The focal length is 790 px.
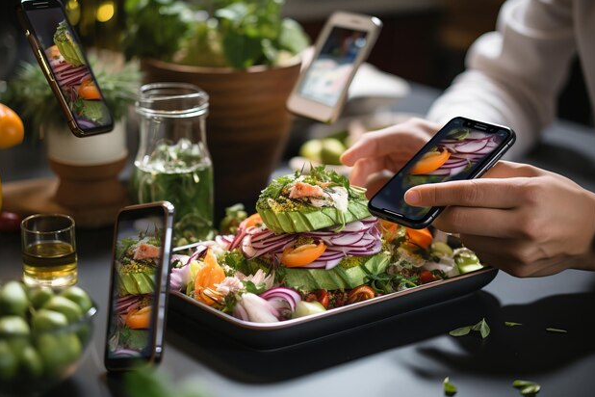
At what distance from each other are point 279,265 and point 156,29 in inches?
28.0

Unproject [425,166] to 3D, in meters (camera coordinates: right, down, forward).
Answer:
(0.18, -0.05, 1.14)

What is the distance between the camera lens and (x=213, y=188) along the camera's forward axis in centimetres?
150

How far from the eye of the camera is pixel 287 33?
5.51 ft

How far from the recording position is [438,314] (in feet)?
3.68

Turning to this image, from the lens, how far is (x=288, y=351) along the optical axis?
3.28 ft

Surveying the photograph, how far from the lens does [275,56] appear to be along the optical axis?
1.62 metres

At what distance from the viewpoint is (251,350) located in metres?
1.00

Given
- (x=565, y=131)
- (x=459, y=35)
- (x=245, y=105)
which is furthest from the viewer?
(x=459, y=35)

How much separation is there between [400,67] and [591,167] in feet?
8.47

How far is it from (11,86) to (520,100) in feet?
3.90

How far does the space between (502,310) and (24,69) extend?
3.34 feet

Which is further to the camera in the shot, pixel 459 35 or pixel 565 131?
pixel 459 35

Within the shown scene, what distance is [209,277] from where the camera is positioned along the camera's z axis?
3.44ft

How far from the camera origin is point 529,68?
1.96 metres

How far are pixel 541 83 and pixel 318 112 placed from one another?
0.76 m

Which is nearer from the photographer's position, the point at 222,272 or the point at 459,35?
the point at 222,272

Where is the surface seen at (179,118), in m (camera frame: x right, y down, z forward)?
(-0.20, -0.14, 1.34)

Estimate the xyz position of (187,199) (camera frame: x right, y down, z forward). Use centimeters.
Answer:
(-19, 0, 134)

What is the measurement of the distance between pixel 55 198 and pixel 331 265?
25.9 inches

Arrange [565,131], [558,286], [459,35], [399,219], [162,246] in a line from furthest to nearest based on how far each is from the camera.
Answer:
[459,35] → [565,131] → [558,286] → [399,219] → [162,246]

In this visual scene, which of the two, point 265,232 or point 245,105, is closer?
point 265,232

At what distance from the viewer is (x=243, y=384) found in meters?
0.93
